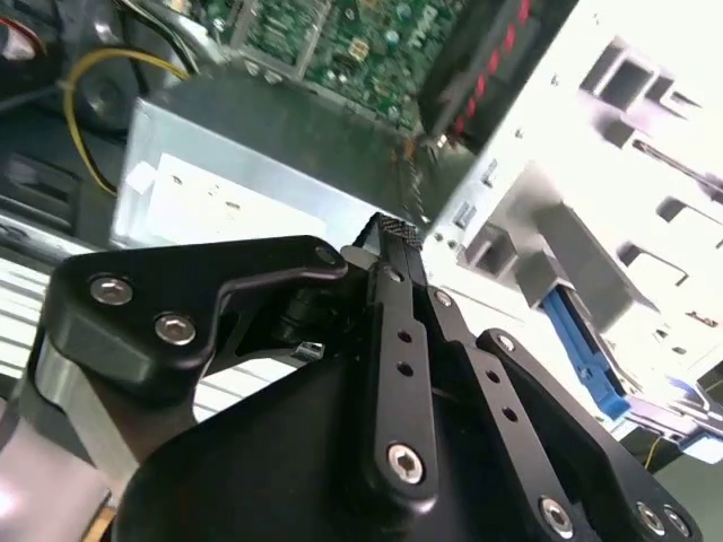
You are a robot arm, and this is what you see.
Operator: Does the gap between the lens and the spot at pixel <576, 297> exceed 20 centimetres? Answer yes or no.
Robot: yes
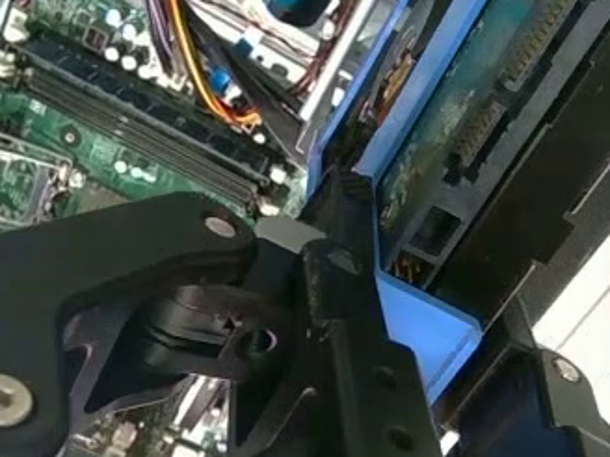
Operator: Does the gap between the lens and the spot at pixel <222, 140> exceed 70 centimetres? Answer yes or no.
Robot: no
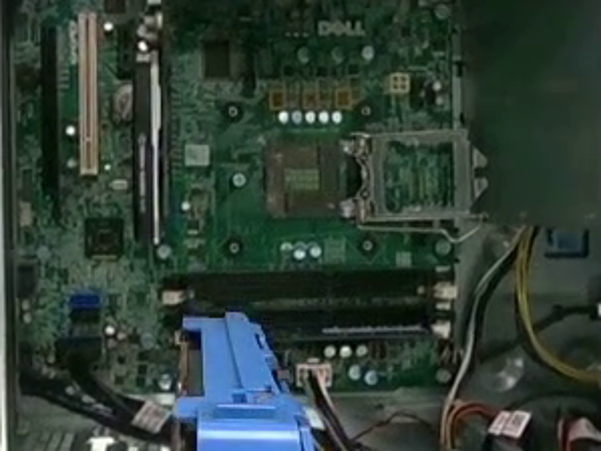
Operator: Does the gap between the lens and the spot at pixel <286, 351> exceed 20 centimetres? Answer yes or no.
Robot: yes
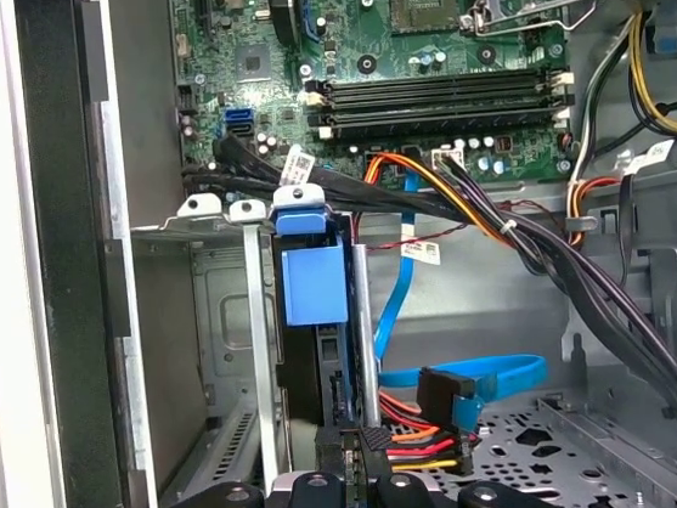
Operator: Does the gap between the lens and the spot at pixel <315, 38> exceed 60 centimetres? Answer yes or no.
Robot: no
